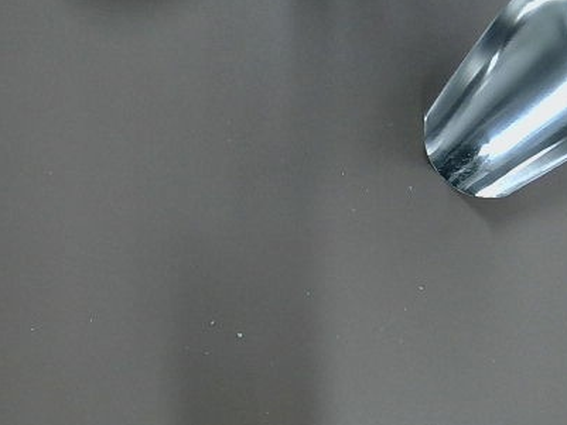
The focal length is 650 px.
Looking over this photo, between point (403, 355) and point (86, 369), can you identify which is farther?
point (86, 369)

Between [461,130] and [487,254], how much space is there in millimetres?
79

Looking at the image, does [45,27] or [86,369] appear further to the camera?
[45,27]

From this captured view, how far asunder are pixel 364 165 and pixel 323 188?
0.03 m

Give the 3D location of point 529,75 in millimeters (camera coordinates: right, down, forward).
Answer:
(144, -80, 386)

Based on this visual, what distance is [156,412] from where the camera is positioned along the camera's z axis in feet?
1.38

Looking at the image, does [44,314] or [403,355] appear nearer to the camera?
[403,355]

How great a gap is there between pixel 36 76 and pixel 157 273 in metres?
0.16

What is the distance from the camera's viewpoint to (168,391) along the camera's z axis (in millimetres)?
422

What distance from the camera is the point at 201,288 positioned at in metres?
0.43

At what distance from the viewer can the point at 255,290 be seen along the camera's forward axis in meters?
0.42

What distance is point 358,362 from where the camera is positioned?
0.41m

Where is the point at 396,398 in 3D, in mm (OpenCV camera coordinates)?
(70, 116, 402)

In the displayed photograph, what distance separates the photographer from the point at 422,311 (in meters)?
0.41

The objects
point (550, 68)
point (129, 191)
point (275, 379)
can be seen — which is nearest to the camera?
point (550, 68)

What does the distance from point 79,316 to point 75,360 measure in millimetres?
29

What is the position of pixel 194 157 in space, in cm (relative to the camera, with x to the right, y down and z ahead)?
(-5.9, -3.7, 43.7)

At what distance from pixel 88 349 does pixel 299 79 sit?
22.7 centimetres

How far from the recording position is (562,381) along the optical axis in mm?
390

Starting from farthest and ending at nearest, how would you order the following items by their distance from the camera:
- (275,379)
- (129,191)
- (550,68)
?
1. (129,191)
2. (275,379)
3. (550,68)

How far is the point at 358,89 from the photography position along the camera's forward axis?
0.43m

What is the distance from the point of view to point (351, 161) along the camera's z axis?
1.387 ft

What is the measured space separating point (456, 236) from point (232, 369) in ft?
0.54
